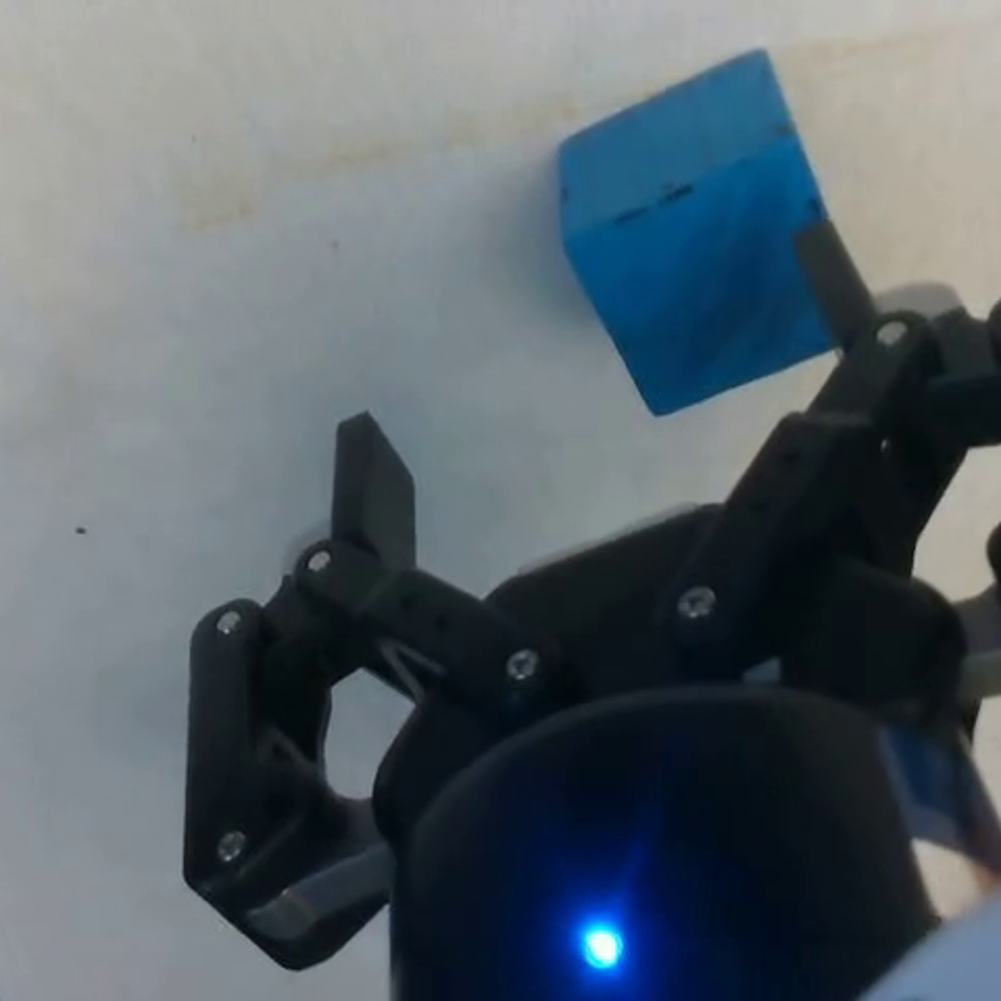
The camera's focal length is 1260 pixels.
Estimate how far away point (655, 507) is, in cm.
35.8
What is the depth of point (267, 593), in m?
0.390
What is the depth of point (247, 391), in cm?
34.6
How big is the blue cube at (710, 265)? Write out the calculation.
True span ~ 6.8 cm
Opposite edges: (645, 100), (756, 379)
Apparent span = sqrt((756 - 645)**2 + (379 - 100)**2) = 300 px
